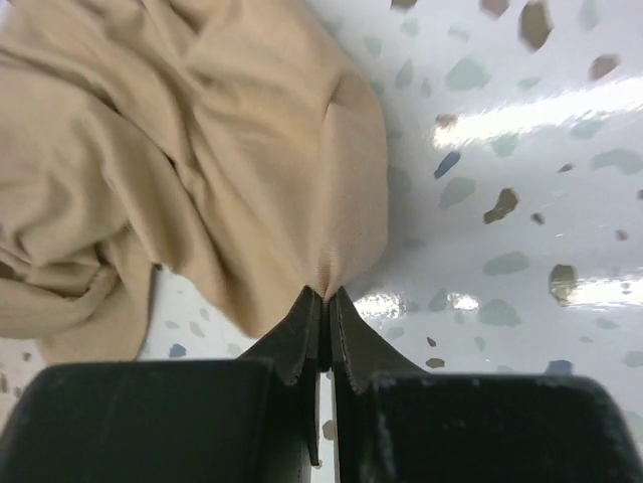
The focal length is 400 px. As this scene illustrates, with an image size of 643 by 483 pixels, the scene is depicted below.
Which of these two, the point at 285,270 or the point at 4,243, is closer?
the point at 285,270

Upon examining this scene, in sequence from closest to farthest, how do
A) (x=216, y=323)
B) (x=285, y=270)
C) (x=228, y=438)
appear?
1. (x=228, y=438)
2. (x=285, y=270)
3. (x=216, y=323)

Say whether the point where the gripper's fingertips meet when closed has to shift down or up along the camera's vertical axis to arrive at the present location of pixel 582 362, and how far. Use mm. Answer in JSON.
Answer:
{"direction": "down", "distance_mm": 38}

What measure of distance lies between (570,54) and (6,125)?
1.102 feet

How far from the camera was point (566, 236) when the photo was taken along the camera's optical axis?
18.3cm

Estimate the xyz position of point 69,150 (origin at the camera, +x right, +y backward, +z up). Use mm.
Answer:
(-159, -239, 59)

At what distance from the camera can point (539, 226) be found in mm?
187

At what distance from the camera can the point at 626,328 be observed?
18.0 cm

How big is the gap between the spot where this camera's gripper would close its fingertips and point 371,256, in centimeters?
3.1

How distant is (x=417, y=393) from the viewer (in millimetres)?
32

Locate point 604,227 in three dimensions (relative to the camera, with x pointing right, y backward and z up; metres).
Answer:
(0.124, -0.176, 0.009)

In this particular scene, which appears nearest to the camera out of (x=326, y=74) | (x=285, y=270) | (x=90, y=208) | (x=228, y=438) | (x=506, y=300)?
(x=228, y=438)

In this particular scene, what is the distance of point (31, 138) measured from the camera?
0.255 meters

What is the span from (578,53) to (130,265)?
0.974ft

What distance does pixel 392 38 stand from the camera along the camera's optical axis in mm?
199

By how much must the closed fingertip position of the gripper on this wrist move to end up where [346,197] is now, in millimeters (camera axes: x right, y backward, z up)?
(8, -9, 38)

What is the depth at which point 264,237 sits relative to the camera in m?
0.226

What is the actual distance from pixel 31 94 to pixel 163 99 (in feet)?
0.315

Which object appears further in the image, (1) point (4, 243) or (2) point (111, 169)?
(1) point (4, 243)

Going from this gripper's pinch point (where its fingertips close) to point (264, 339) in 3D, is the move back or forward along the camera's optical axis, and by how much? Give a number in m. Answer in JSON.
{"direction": "back", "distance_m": 0.056}

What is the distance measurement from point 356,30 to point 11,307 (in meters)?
0.295

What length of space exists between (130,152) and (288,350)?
0.663 ft

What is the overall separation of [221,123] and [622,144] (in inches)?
7.72

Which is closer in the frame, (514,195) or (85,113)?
(514,195)

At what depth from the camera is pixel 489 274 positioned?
0.200 m

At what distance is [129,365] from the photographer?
3.4 centimetres

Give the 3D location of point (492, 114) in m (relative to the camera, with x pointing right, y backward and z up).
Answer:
(0.077, -0.186, 0.063)
